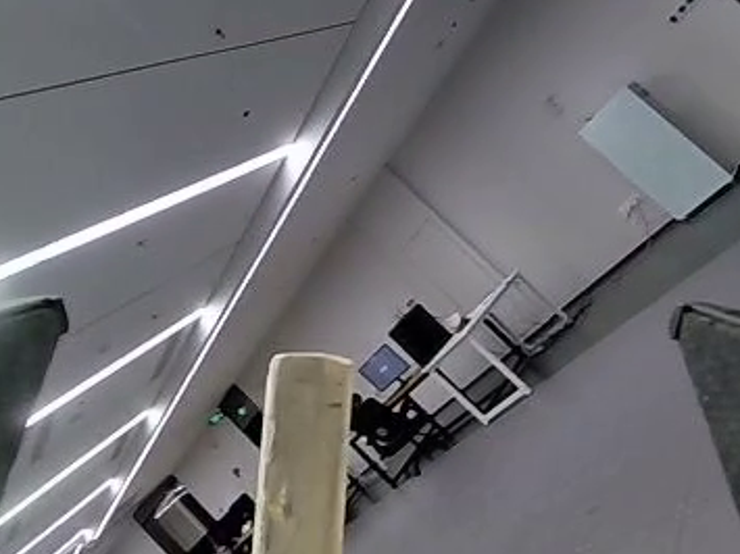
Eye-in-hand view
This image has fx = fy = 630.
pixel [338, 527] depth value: 10.1 cm
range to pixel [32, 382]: 8.9 cm
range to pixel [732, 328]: 8.1 cm
